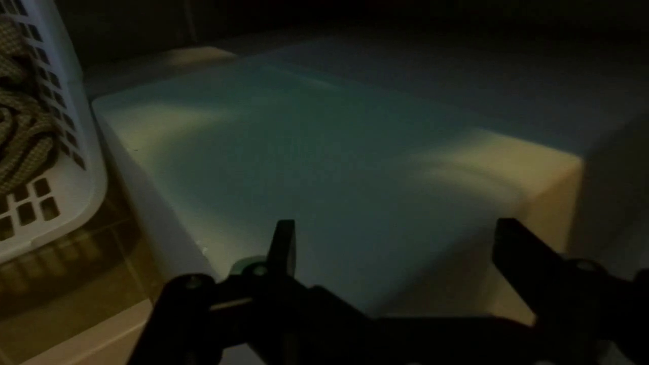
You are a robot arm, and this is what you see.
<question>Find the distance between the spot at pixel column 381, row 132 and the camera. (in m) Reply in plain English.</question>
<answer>From where the picture was taken, the spot at pixel column 381, row 132 is about 0.361 metres away.</answer>
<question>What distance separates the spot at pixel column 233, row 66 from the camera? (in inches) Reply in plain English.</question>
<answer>The spot at pixel column 233, row 66 is at a depth of 25.2 inches.</answer>
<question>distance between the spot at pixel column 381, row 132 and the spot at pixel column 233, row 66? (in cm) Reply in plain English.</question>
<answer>Going straight from the spot at pixel column 381, row 132 to the spot at pixel column 233, row 66 covers 38.3 centimetres.</answer>
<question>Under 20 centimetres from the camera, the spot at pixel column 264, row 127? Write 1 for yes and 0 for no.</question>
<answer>0</answer>
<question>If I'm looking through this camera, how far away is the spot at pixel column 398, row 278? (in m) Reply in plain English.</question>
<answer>From the lens, the spot at pixel column 398, row 278 is about 0.208 metres away.</answer>
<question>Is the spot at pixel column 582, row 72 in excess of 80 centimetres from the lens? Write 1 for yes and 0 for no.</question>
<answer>0</answer>
